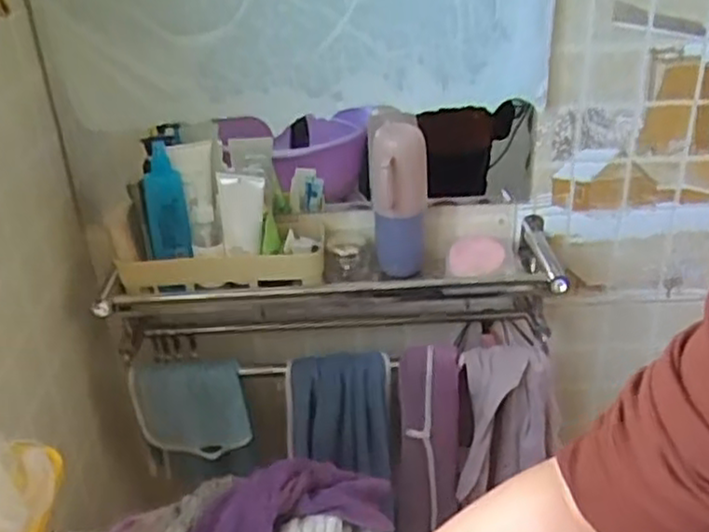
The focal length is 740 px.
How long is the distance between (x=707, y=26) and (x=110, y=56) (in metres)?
0.712

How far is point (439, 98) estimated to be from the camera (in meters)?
0.903

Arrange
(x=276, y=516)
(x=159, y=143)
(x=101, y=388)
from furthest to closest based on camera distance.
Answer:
(x=101, y=388), (x=159, y=143), (x=276, y=516)

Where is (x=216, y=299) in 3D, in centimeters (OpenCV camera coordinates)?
(-16.6, 4.1, 89.4)

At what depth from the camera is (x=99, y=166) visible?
972 millimetres

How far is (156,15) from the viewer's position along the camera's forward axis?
83.5 cm

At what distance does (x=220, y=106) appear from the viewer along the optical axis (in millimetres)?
899

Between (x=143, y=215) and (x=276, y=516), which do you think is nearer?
(x=276, y=516)

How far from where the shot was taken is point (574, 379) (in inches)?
44.79

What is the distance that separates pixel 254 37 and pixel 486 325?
0.489 metres

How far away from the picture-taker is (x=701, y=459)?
337 millimetres

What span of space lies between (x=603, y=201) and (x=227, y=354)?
1.812 feet

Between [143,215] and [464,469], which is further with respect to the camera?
[464,469]

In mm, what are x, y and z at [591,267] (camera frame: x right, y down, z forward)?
(335, 3, 1033)

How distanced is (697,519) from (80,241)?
2.634ft

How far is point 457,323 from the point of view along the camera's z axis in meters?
1.016

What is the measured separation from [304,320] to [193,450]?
0.743 feet

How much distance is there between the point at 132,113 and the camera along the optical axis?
35.35 inches

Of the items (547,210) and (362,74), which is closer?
(362,74)

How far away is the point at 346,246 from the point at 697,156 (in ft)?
1.575

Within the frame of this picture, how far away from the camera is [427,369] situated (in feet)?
3.095

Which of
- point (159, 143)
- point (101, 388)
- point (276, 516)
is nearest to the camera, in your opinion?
point (276, 516)

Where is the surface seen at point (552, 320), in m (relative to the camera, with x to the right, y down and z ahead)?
(0.290, 0.079, 1.067)
